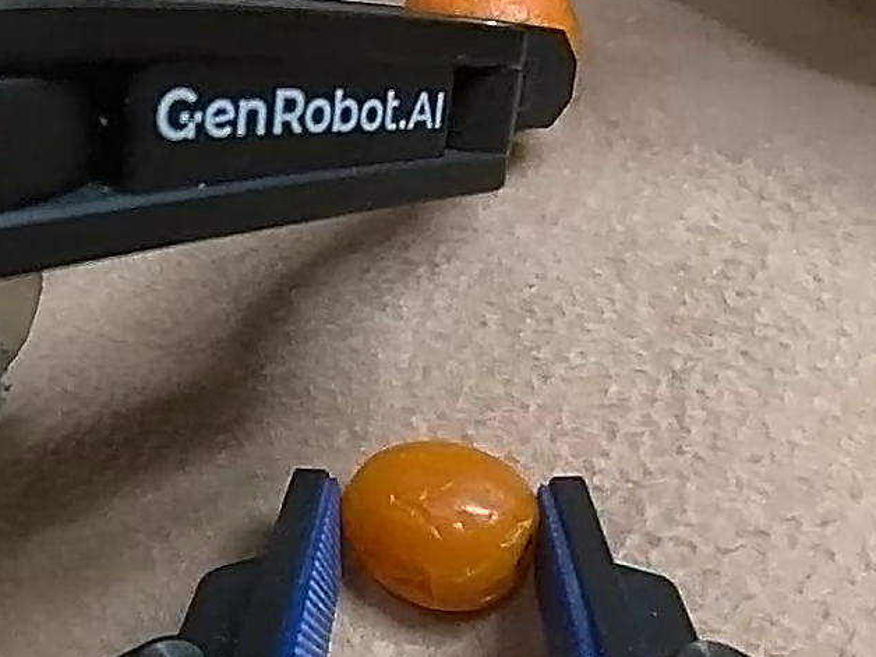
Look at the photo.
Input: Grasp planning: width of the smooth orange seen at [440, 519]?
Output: ~2.7 centimetres.
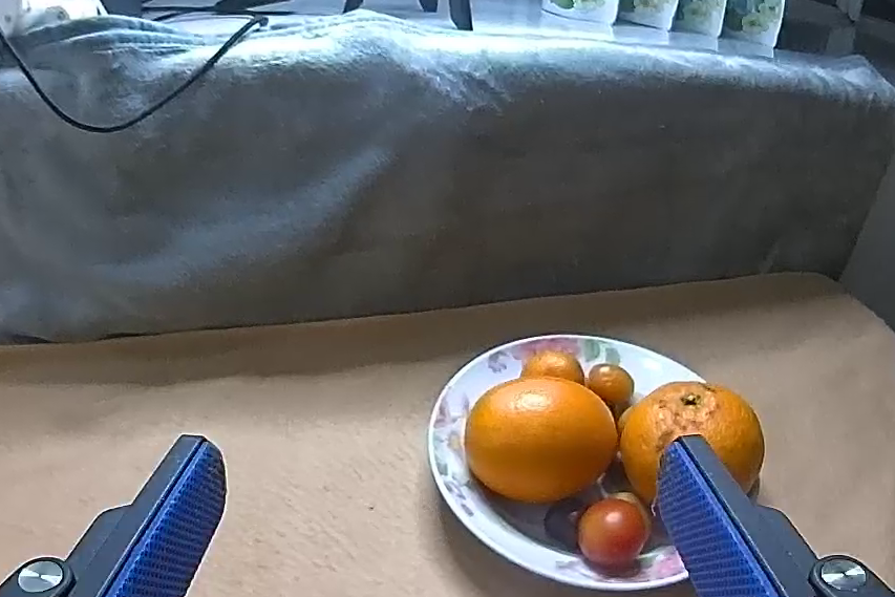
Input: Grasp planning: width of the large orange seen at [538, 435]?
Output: ~7.3 centimetres.
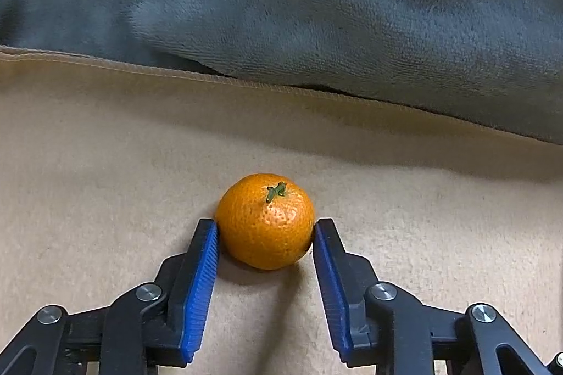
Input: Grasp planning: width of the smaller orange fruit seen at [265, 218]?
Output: ~3.4 centimetres.
